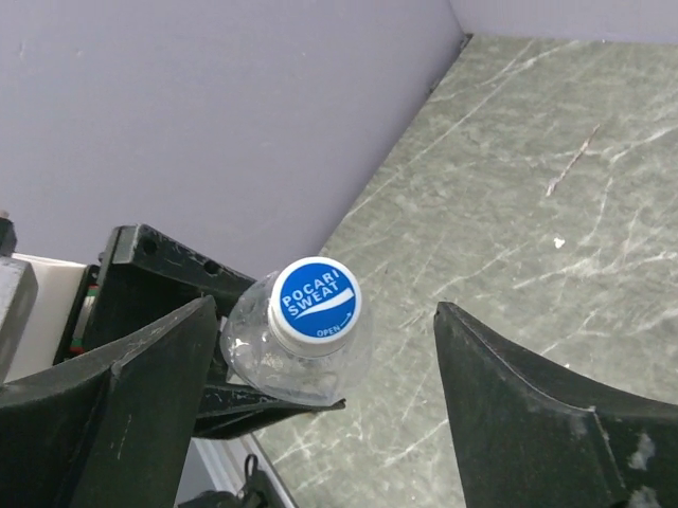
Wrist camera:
Q: Let me know the depth of the cap. (in centimeters) A rough figure will do.
A: 15cm
